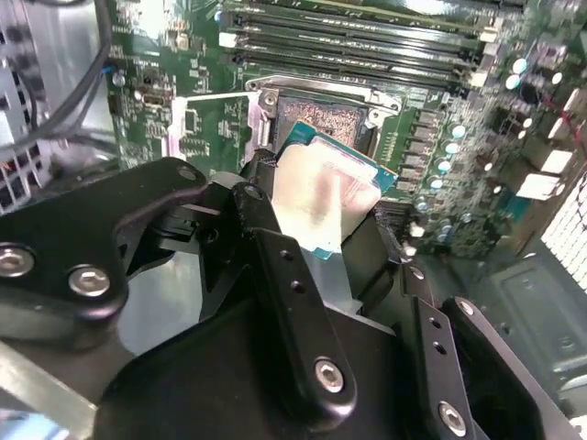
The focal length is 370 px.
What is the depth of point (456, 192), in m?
0.28
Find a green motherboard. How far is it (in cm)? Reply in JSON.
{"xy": [455, 92], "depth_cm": 22.2}
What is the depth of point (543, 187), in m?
0.24
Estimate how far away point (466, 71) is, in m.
0.22
